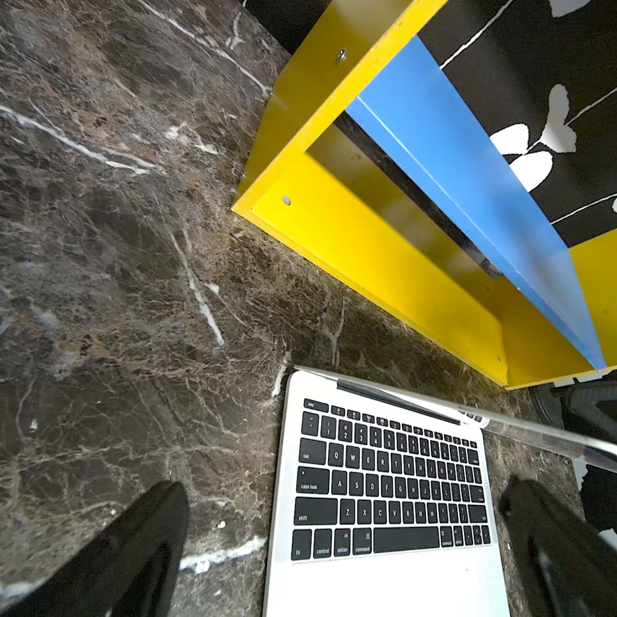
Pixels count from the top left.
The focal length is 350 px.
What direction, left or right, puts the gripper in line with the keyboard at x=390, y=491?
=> right
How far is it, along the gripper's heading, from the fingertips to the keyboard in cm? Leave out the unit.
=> 14.2
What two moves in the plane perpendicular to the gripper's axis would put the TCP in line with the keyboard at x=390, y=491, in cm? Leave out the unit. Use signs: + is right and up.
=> [4.1, -19.6]
